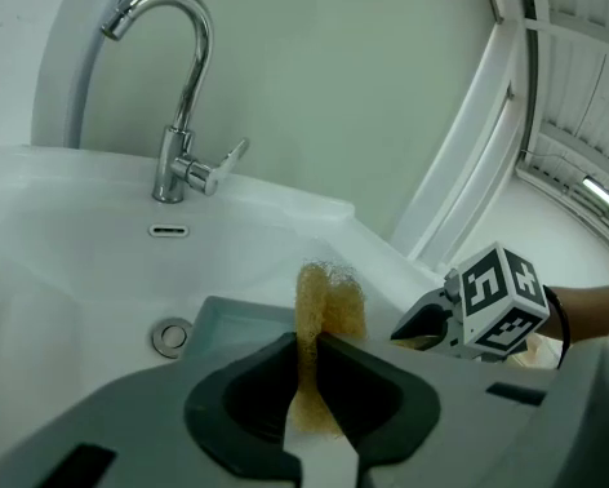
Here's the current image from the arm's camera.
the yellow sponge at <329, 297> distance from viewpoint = 0.114 m.
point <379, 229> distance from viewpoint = 1.171 m.
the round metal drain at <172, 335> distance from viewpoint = 0.236 m.
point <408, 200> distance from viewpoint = 1.192 m.
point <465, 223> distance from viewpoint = 1.757 m.
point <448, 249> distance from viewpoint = 1.895 m.
